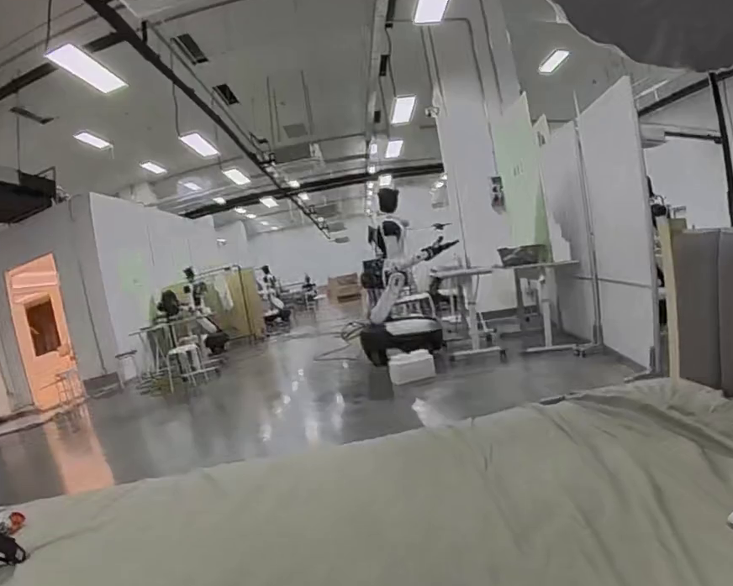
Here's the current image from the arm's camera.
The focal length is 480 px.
| depth reading for point (x=371, y=77) | 6.98m |
| camera depth of point (x=44, y=190) | 6.11m |
| viewer distance to point (x=360, y=83) | 7.31m |
| point (x=515, y=331) camera depth | 4.64m |
| point (x=353, y=249) depth from viewpoint | 7.11m |
